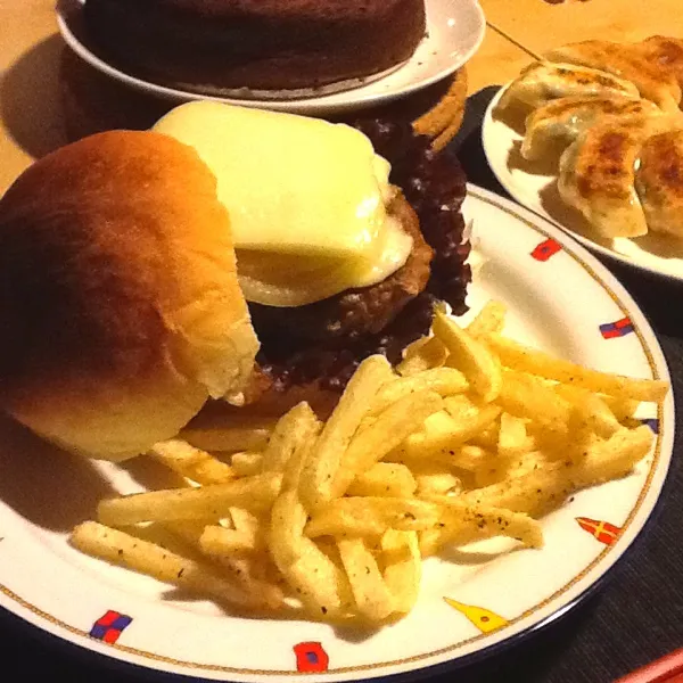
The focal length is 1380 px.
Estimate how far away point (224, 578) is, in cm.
43.9
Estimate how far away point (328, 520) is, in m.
0.43
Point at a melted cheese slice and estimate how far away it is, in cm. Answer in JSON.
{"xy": [296, 199], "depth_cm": 47.9}
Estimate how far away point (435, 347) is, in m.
0.51
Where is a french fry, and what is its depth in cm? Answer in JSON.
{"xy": [159, 565], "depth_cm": 43.8}
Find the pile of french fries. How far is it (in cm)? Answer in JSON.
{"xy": [381, 479], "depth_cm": 44.9}
